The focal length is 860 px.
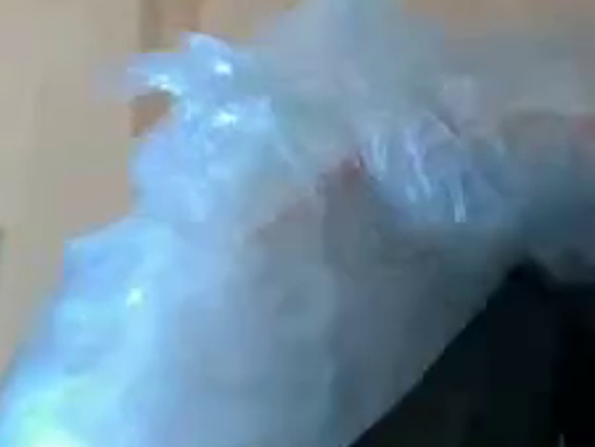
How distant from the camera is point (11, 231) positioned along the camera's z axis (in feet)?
0.79

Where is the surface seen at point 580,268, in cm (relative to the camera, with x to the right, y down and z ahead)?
(3.2, 0.5, 9.5)

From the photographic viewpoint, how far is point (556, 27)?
193 mm

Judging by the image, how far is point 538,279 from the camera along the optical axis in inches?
3.64

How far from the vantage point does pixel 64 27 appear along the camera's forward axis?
9.60 inches

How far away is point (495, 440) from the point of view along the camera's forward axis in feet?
0.20

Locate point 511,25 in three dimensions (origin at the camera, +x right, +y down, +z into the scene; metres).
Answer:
(0.051, -0.047, 0.198)

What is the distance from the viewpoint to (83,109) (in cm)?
23.9

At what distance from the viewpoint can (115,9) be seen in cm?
23.9

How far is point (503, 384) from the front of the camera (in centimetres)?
6.8

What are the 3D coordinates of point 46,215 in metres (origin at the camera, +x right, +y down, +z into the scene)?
(-0.062, -0.003, 0.239)

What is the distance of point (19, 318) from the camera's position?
0.776 feet
